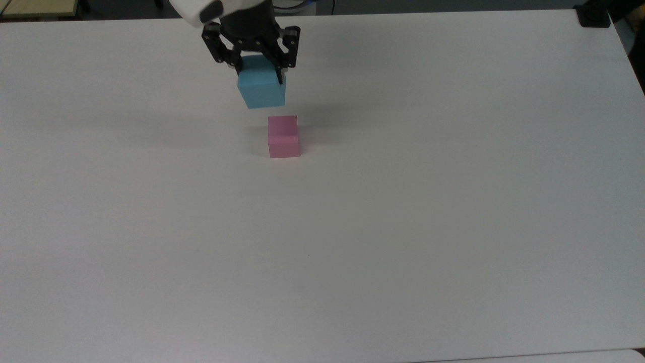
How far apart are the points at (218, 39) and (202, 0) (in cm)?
13.8
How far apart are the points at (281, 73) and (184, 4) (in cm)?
21.1
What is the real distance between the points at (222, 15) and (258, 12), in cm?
4.7
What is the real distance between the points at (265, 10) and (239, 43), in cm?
7.6
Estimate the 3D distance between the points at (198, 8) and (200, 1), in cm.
0.9
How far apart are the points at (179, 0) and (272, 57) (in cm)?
16.7
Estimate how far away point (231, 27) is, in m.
0.59
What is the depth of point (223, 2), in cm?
52.7
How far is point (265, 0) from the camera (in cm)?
57.0
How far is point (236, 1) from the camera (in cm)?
53.1
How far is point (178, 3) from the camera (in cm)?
52.4
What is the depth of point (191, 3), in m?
0.52
